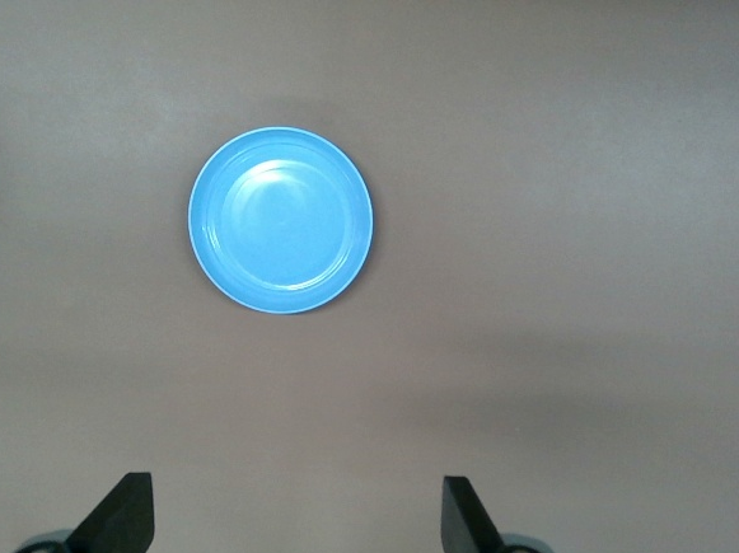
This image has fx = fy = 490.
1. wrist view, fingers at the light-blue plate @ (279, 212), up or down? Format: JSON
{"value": "up"}
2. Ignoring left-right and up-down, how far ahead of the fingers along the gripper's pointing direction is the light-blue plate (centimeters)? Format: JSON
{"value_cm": 39.7}
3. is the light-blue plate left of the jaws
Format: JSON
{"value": true}
